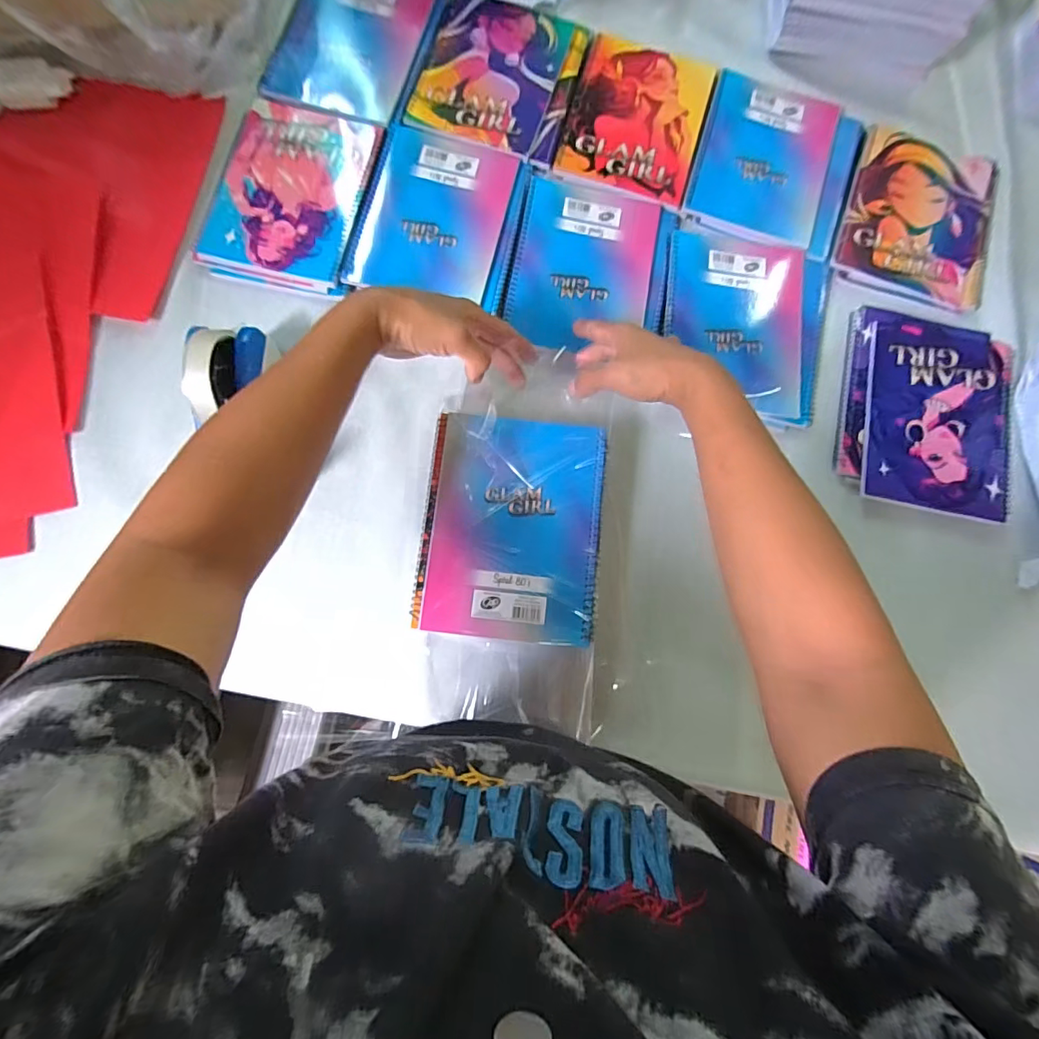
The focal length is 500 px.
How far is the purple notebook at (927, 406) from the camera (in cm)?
52.2
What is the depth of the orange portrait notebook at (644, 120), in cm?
56.9
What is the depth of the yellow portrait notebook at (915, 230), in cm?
56.3
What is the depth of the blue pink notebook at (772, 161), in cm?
57.0
